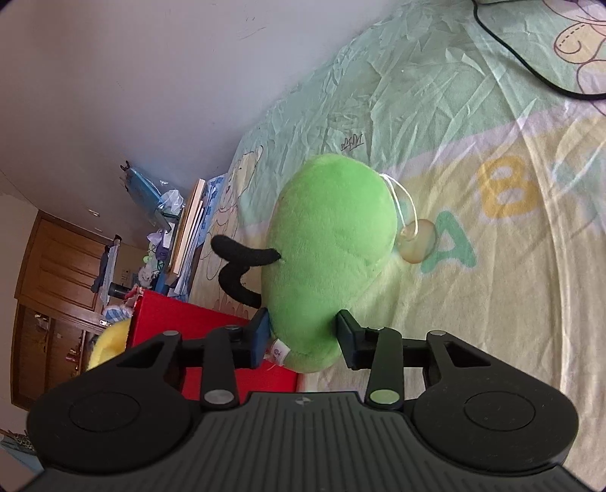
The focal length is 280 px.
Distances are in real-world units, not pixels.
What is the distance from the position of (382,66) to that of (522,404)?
0.321m

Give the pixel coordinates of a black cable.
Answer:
[530, 68]

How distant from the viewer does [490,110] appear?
142 mm

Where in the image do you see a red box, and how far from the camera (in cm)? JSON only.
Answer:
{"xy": [182, 322], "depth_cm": 16.1}

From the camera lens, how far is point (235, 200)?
0.464 meters

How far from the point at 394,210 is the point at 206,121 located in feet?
1.974

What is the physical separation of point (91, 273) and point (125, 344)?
2.708 metres

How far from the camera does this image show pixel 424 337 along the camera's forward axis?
0.455 feet

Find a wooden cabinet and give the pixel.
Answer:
(57, 284)

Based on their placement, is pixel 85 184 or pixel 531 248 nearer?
pixel 531 248

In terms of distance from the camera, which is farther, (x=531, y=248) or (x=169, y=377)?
(x=531, y=248)

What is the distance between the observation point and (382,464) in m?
0.037

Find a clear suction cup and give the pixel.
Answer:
(419, 242)

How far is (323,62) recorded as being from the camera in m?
0.403

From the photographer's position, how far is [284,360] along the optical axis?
0.148 m

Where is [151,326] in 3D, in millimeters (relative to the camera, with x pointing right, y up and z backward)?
(-92, -49, -147)

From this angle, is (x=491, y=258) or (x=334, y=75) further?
(x=334, y=75)

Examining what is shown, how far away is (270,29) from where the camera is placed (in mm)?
353

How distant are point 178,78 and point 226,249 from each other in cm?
53.3

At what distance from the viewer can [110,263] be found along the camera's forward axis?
1199mm

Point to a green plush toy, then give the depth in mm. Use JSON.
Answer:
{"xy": [330, 242], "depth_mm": 129}

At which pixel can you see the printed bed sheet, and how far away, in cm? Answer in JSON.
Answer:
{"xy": [492, 303], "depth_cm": 11.4}

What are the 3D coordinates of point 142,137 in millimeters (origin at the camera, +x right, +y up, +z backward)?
(-468, 313, -681)
